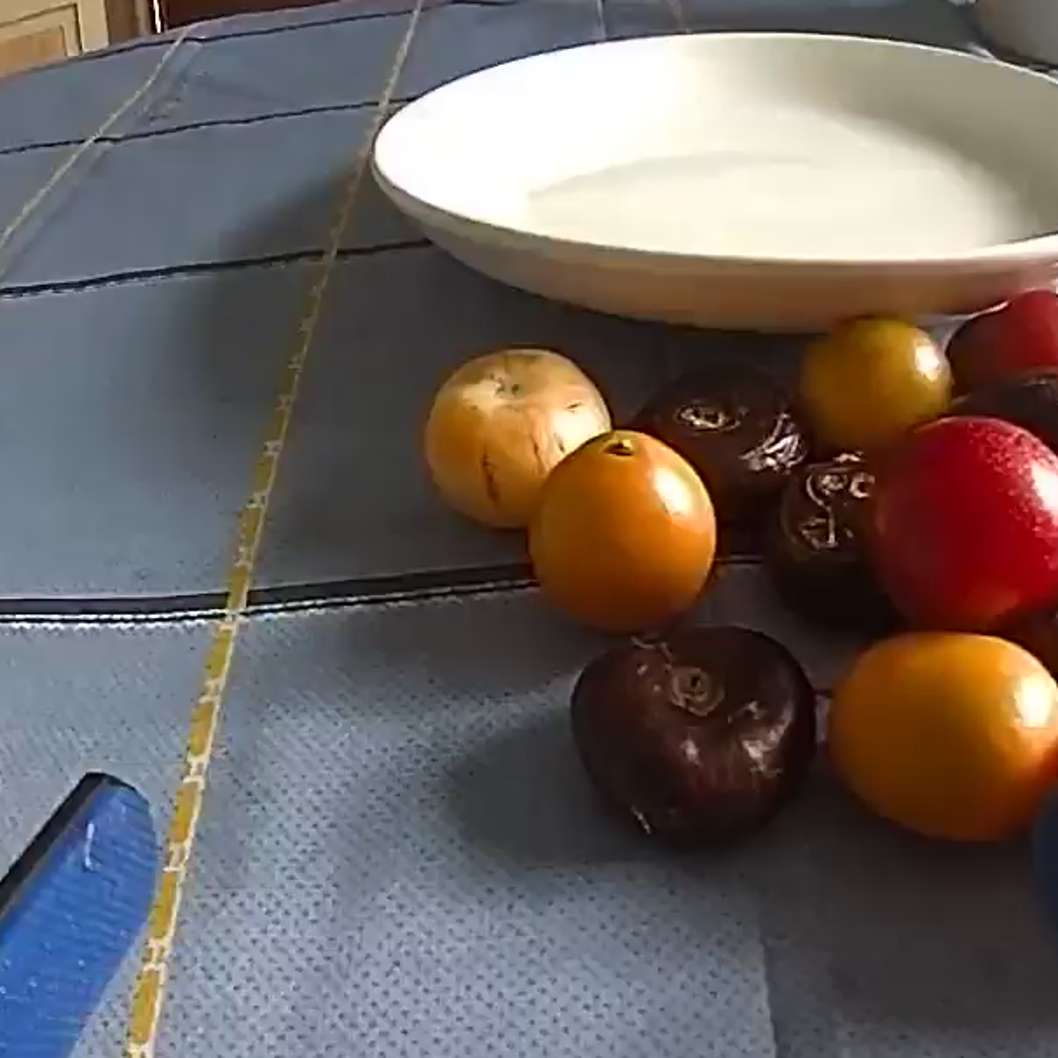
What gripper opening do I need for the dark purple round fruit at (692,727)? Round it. Approx. 4 cm
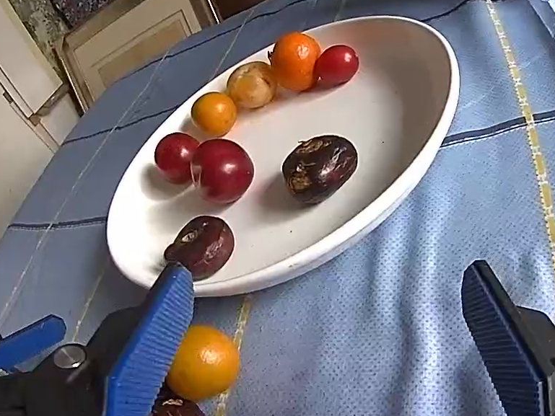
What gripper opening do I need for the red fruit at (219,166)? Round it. Approx. 4 cm
